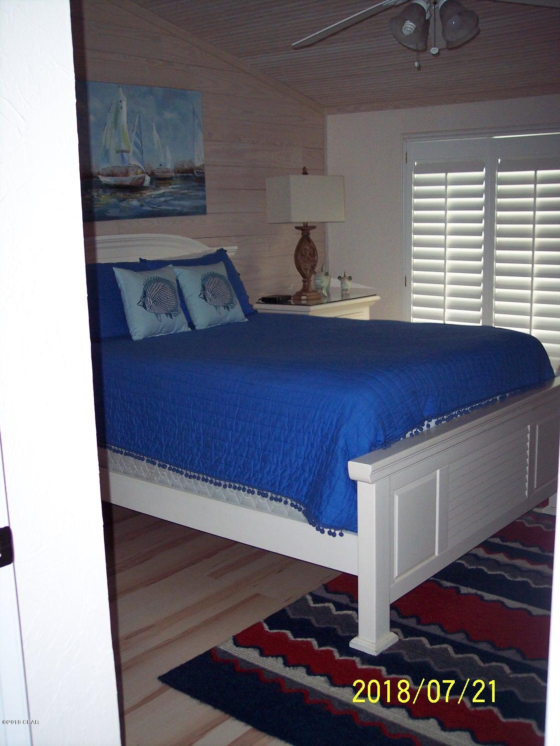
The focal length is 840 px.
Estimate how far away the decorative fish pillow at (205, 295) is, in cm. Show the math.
Opposite edges: (174, 267), (246, 319)
Actual size ≈ 46.6 cm
Apparent size = √((246 − 174)² + (319 − 267)²) = 89 px
Depth = focal length × actual size / apparent size = 840 × 46.6 / 89 = 439.8 cm
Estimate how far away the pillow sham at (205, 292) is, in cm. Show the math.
Opposite edges: (174, 267), (246, 319)
Actual size ≈ 46.4 cm
Apparent size = √((246 − 174)² + (319 − 267)²) = 89 px
Depth = focal length × actual size / apparent size = 840 × 46.4 / 89 = 437.9 cm
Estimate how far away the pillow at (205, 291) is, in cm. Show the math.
Opposite edges: (174, 267), (246, 319)
Actual size ≈ 46.6 cm
Apparent size = √((246 − 174)² + (319 − 267)²) = 89 px
Depth = focal length × actual size / apparent size = 840 × 46.6 / 89 = 439.8 cm
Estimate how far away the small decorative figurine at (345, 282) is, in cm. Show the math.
Opposite edges: (343, 271), (349, 292)
Actual size ≈ 14.8 cm
Apparent size = √((349 − 343)² + (292 − 271)²) = 22 px
Depth = focal length × actual size / apparent size = 840 × 14.8 / 22 = 565.1 cm
